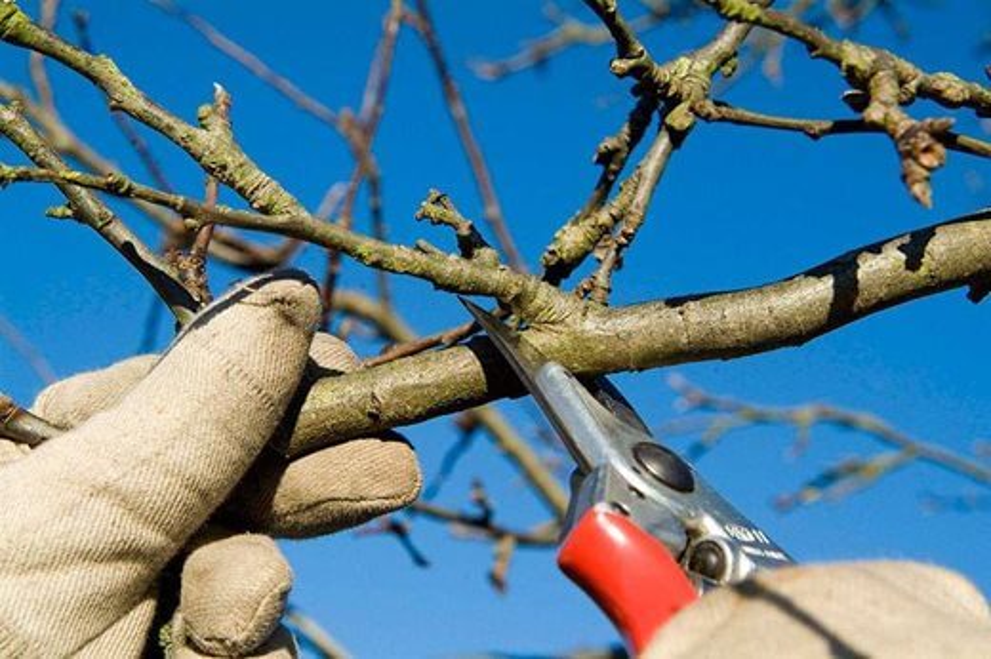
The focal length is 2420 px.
A ruler laid along the nut on pivot bolt located at (x=664, y=465) would read about 0.018 m.
The distance between the lens and the nut on pivot bolt located at (x=664, y=465) is 0.616 m.
The red handle grip is roughly 0.020 m across.
Relative to the camera, the red handle grip sits at a depth of 0.557 m.
